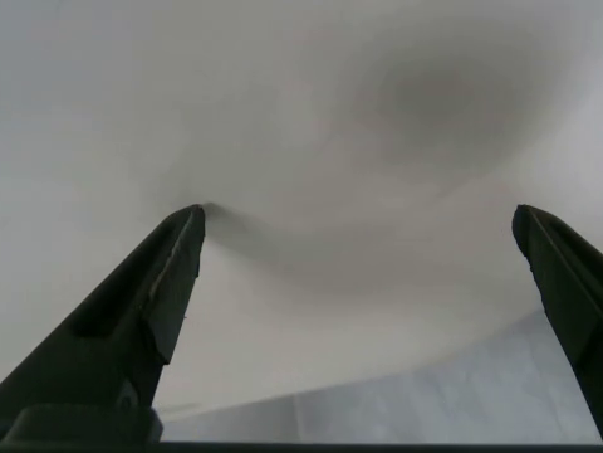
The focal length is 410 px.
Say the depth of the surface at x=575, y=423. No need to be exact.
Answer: The estimated depth of the surface at x=575, y=423 from the camera is 58cm.
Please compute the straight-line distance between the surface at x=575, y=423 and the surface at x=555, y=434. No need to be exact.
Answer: The actual distance between the surface at x=575, y=423 and the surface at x=555, y=434 is close to 3cm.
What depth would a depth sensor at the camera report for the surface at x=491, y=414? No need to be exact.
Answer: The surface at x=491, y=414 lies at roughly 67cm from the camera.
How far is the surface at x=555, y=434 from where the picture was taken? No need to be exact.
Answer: The scene depth at the surface at x=555, y=434 is 59cm.
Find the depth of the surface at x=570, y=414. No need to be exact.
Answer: Looking through the camera, the surface at x=570, y=414 is about 58cm away.
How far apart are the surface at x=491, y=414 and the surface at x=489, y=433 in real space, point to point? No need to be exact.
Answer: The segment joining the surface at x=491, y=414 and the surface at x=489, y=433 has a length of 3cm.
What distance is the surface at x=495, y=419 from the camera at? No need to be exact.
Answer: The photo places the surface at x=495, y=419 at a depth of 66cm.
